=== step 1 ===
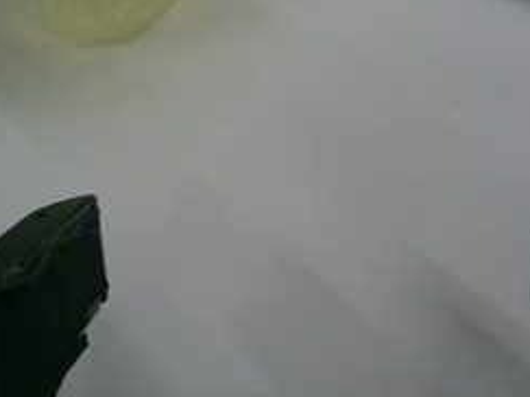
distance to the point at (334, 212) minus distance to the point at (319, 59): -1.1 inches.
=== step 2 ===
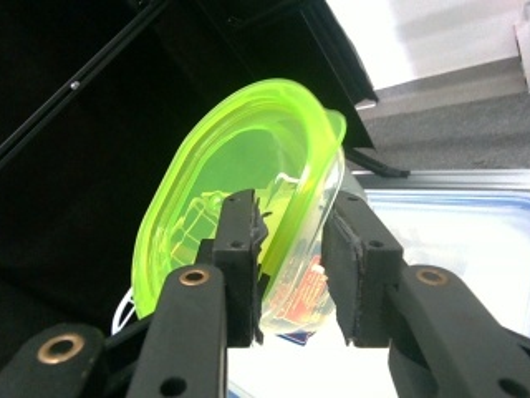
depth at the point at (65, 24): 40.3 inches.
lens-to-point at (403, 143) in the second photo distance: 59.1 inches.
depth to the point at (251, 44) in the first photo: 6.9 inches.
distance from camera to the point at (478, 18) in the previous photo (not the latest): 6.5 inches.
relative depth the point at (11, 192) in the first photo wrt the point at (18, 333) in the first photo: 3.8 inches.
